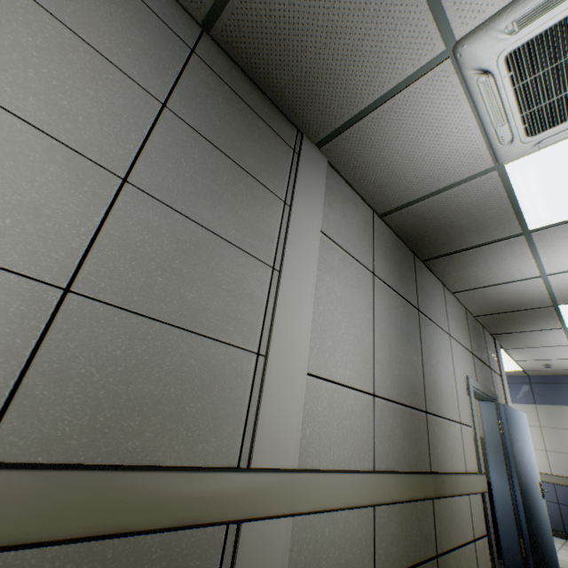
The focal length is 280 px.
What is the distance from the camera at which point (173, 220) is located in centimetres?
124

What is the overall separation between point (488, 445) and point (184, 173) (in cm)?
530

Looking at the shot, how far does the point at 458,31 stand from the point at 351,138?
786mm

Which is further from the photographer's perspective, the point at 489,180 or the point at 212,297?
the point at 489,180

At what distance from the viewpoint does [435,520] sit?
2.25 meters

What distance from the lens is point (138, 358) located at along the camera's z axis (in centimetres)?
102

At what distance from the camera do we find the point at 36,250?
885mm

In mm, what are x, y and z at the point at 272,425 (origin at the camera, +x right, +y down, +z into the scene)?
(-56, 661, 1326)

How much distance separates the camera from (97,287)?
3.21 feet

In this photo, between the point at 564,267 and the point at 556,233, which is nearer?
the point at 556,233

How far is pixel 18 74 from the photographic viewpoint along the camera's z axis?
3.14ft

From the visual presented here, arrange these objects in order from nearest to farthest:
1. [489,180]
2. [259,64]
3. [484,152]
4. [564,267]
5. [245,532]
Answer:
[245,532]
[259,64]
[484,152]
[489,180]
[564,267]

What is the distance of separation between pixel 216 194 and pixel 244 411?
41.3 inches

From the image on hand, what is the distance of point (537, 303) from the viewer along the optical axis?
3.95 meters

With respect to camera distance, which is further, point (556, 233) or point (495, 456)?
point (495, 456)

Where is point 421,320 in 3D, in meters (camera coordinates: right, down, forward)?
(1.45, 0.39, 3.01)

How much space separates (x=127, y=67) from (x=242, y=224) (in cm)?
83

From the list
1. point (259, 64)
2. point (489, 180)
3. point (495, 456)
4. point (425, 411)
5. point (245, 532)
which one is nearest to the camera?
point (245, 532)

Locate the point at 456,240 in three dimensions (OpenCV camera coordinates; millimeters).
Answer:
(1818, -453, 2990)

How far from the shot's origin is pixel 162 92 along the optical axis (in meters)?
1.35

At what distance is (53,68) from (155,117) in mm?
364

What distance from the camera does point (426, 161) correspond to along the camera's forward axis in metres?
2.21

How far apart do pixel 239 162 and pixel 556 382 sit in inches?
362
